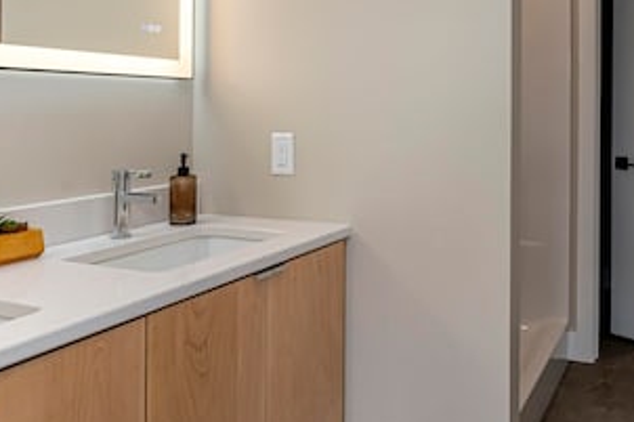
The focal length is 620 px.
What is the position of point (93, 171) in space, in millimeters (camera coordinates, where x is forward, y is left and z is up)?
(1761, 582, 115)

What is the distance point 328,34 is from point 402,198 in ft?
1.69

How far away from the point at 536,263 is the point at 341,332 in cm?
176

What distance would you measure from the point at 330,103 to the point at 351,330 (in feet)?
2.11

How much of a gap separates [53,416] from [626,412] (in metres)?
2.34

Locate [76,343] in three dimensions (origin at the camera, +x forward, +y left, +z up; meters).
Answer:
(1.04, 0.36, -0.20)

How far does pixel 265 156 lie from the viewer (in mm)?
1892

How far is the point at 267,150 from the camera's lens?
189cm

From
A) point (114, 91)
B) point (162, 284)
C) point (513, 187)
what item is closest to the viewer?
point (162, 284)

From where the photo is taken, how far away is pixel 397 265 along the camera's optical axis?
1683 millimetres

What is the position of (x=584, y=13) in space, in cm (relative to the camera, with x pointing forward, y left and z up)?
(284, -134, 99)

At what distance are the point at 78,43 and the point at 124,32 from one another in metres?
0.15

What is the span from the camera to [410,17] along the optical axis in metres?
1.59

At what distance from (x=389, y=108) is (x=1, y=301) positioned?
0.97 m

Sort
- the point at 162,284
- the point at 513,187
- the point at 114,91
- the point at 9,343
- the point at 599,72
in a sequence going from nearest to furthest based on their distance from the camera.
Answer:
1. the point at 9,343
2. the point at 162,284
3. the point at 513,187
4. the point at 114,91
5. the point at 599,72

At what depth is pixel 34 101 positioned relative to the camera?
1.61 m

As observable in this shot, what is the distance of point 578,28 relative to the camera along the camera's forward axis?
2872mm

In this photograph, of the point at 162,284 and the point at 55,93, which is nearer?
the point at 162,284

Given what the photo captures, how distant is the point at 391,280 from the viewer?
170 centimetres

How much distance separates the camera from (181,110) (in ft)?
6.57

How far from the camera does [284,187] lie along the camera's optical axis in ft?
6.13

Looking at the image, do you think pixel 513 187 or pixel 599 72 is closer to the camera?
pixel 513 187
